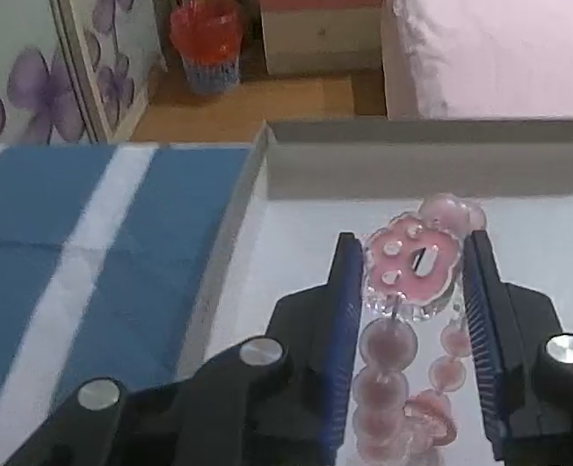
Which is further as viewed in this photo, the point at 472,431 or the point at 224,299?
the point at 224,299

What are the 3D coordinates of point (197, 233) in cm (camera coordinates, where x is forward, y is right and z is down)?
(27.4, -4.6, 0.1)

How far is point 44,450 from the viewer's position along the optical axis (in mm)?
64

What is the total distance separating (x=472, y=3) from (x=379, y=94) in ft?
1.94

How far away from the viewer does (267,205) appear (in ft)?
0.92

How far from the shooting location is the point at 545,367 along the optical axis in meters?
0.07

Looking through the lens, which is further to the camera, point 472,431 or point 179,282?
point 179,282

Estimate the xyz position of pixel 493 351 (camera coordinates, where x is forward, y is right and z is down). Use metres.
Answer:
(0.079, 0.031, 0.019)

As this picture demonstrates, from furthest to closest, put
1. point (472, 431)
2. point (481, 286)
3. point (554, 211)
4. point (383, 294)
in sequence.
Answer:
point (554, 211) > point (472, 431) > point (383, 294) > point (481, 286)

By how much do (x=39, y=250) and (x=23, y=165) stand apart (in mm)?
92

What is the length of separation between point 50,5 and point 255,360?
4.791ft

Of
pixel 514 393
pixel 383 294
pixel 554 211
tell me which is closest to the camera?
pixel 514 393

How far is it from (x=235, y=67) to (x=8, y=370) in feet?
5.77

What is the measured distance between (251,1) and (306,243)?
1.81 m

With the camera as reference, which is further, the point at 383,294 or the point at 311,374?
the point at 383,294

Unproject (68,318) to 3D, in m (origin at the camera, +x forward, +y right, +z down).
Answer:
(0.241, -0.104, 0.044)

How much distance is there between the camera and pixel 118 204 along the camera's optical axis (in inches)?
11.78

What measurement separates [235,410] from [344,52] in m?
1.88

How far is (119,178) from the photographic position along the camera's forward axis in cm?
31.6

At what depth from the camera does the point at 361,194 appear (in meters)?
0.28

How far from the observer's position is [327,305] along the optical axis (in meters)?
0.09

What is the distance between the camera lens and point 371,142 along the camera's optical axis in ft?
0.90

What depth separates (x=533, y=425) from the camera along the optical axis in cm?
6.6
